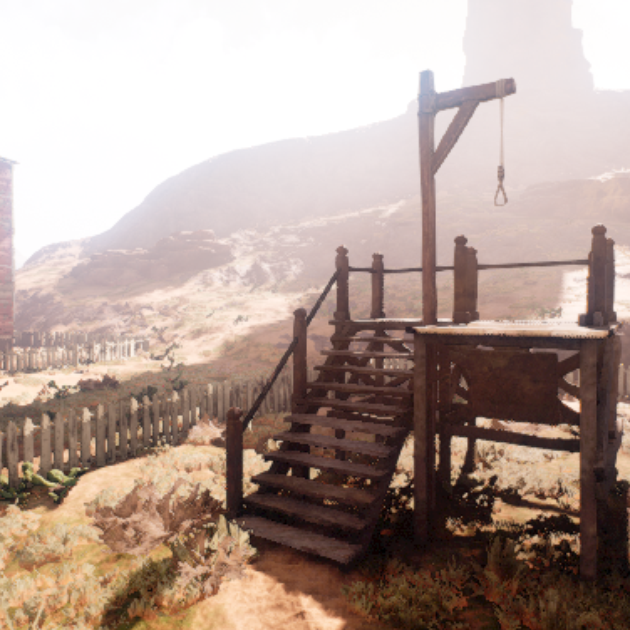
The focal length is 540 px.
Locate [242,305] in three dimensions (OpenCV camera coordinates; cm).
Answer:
(-522, -66, 3764)

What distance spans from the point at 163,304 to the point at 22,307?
48.4ft

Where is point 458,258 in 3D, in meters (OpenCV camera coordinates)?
(1.90, -0.75, 7.27)

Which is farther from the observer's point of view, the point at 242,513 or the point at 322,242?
the point at 322,242

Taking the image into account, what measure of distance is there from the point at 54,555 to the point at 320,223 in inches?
2042

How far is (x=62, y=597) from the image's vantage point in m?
4.76

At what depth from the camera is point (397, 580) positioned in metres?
4.93

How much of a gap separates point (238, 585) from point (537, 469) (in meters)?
5.58

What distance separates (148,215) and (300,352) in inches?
2550

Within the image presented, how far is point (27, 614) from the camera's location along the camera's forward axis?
4.52m

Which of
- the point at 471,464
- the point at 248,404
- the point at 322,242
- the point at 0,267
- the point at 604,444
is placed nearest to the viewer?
the point at 604,444

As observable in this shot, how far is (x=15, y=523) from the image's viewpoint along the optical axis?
6.44m

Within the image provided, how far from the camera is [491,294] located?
28.6 meters

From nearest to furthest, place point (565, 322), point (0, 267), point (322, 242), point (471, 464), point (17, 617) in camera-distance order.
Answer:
point (17, 617) → point (565, 322) → point (471, 464) → point (0, 267) → point (322, 242)

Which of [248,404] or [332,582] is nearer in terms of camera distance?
[332,582]

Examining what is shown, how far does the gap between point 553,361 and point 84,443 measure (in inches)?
279

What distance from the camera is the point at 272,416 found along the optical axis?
1237 cm

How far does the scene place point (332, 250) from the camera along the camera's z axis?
1952 inches

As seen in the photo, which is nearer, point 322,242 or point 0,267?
point 0,267

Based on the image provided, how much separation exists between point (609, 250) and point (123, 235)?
63.6 m

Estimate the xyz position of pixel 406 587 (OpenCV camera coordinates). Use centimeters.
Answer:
(81, 245, 488)

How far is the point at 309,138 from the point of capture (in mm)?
76760

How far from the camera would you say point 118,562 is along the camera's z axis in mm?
5394
